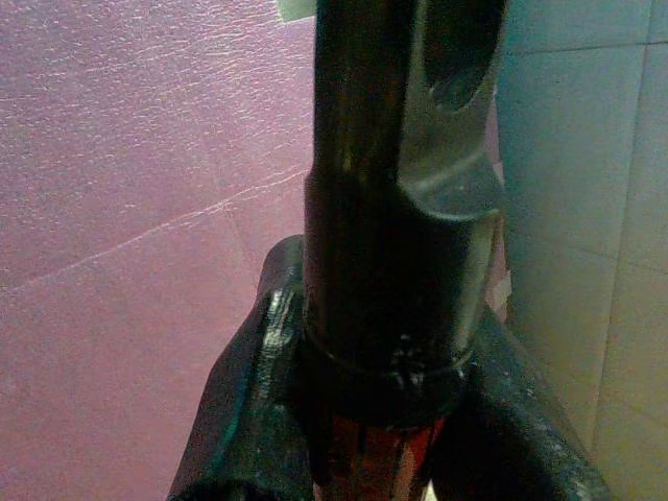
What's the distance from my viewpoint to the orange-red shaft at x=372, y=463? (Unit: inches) Roughly 2.5 in.
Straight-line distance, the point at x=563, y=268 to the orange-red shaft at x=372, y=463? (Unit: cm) Estimated: 56.7 cm.
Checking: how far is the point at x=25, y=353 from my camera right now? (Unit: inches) Close to 9.5 in.
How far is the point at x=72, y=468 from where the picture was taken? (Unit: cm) About 27.6 cm.
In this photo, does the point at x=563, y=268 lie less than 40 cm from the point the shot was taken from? no
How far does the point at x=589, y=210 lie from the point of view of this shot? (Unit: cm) Approximately 48.4 cm.
